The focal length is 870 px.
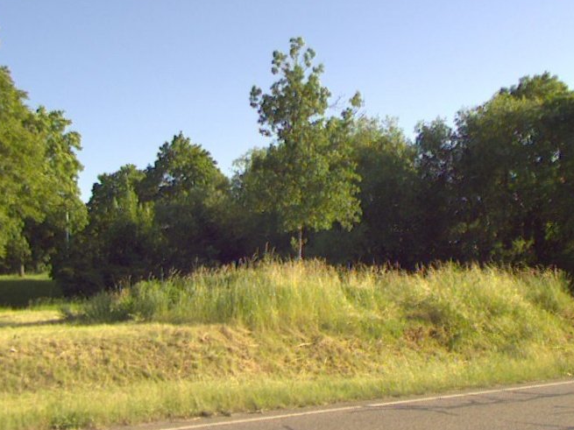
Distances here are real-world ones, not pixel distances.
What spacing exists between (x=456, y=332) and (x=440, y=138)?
1187 inches

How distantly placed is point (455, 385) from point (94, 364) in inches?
248

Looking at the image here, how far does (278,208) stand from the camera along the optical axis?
2586cm

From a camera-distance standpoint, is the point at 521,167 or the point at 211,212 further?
the point at 211,212

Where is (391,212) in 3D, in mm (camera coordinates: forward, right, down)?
(49293, 5714, -79)

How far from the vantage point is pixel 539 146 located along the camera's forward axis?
2019 inches

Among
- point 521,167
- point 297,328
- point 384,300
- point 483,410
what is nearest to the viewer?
point 483,410

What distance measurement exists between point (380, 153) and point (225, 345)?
34.1m

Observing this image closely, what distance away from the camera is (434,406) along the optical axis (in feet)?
39.9

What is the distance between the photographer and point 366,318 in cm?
2137

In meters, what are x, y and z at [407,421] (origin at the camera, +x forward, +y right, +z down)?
(10.47, 1.44, 2.40)

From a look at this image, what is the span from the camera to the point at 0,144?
4035 centimetres

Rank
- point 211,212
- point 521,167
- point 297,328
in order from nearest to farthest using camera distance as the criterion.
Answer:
point 297,328, point 521,167, point 211,212

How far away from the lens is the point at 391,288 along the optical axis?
28.2m

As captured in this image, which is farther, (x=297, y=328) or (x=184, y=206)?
(x=184, y=206)

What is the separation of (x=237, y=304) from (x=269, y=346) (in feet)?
4.38

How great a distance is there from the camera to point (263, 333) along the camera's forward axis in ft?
61.1

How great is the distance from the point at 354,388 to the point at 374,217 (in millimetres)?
36709

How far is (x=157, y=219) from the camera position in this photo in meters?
68.8

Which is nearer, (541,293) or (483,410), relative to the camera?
(483,410)

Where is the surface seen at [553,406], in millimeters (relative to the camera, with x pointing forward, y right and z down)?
(12125, 3624, 2548)

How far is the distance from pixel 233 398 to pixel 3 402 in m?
3.33

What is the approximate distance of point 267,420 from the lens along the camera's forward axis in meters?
10.5
